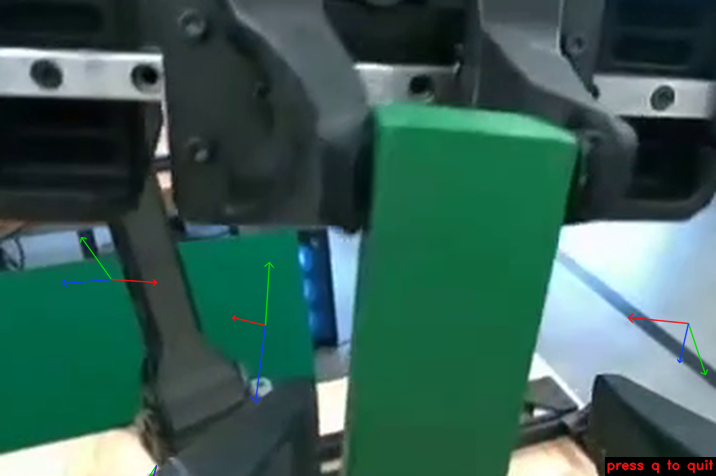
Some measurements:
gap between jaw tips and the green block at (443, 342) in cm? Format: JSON {"answer_cm": 2.2}
